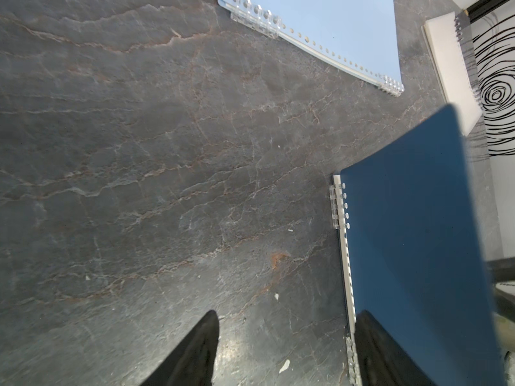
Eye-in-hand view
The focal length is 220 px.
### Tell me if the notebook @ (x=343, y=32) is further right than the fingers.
yes

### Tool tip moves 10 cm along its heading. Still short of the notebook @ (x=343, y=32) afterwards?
yes

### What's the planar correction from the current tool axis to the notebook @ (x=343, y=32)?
right by 6.5 cm, up by 13.3 cm

